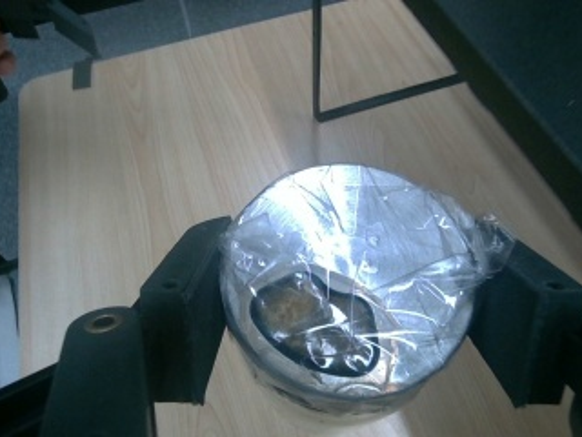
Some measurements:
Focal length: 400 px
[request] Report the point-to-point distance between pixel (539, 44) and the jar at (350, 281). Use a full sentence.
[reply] The Euclidean distance from pixel (539, 44) to the jar at (350, 281) measures 8.4 inches.
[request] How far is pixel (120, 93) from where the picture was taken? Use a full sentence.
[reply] Looking through the camera, pixel (120, 93) is about 22.0 inches away.
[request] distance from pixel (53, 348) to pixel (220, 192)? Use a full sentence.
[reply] A straight line from pixel (53, 348) to pixel (220, 192) would be 9.0 inches long.
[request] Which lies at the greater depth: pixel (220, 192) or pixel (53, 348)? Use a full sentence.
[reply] Of pixel (220, 192) and pixel (53, 348), the one farther from the camera is pixel (220, 192).
